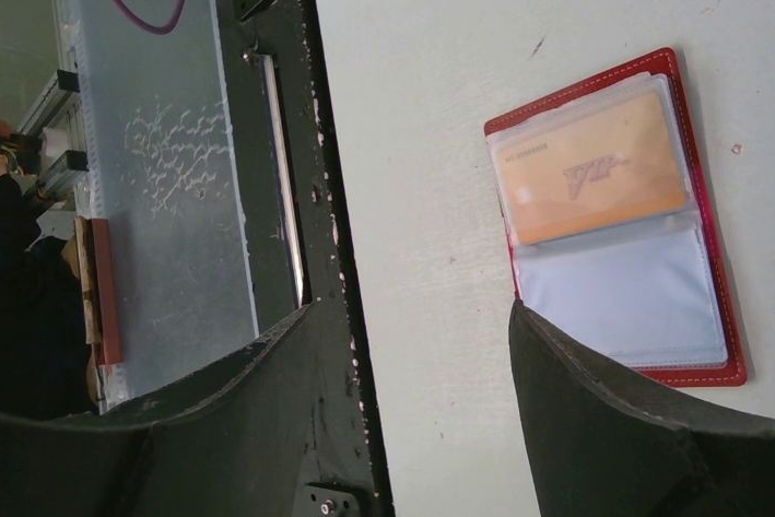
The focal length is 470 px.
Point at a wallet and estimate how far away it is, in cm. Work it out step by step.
Location: (619, 273)
Edge pixels: (512, 258), (712, 214)
Size in the image = sqrt((712 - 512)^2 + (258 - 214)^2) = 205 px
Physical size: about 9.9 cm
Distance from the camera = focal length * physical size / size in the image = 470 * 9.9 / 205 = 22.7 cm
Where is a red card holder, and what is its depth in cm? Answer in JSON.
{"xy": [658, 62], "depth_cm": 22.1}
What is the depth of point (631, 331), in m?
0.23
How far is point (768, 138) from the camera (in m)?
0.20
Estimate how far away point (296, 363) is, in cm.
11.7
